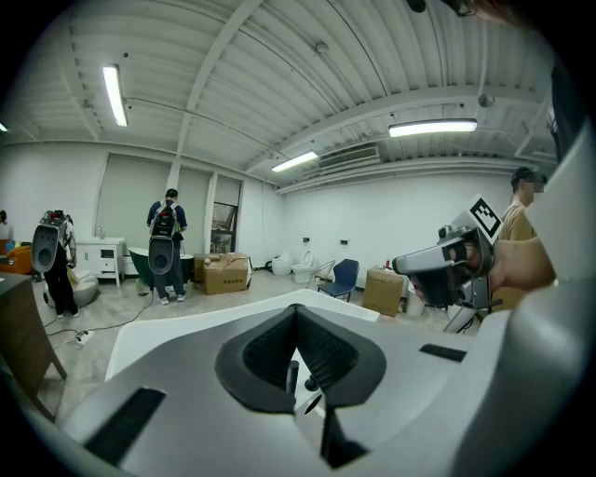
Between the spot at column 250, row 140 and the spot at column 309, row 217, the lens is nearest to the spot at column 250, row 140.
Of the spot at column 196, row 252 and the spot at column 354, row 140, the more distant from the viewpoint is the spot at column 196, row 252.
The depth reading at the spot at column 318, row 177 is 320 cm.
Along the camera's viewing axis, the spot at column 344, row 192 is 325 cm out.
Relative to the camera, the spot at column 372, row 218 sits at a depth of 277 cm.
